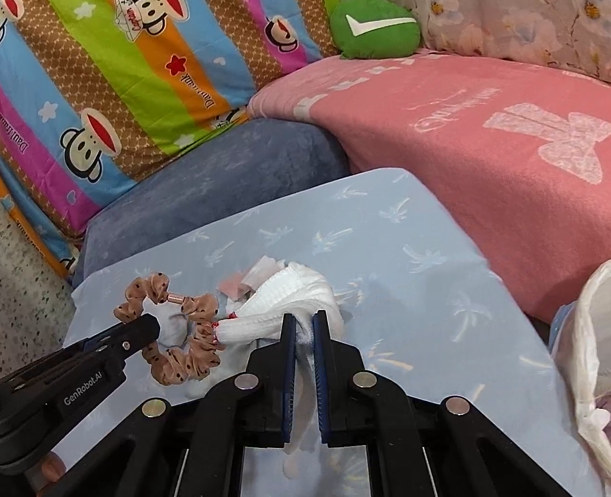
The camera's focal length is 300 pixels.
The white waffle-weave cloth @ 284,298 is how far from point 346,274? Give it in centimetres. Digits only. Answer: 16.9
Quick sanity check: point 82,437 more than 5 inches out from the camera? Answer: Yes.
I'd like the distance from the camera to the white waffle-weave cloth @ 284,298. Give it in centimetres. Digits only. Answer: 16.0
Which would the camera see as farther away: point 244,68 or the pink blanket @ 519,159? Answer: point 244,68
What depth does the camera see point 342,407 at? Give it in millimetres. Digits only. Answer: 75
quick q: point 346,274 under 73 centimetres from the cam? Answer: Yes.
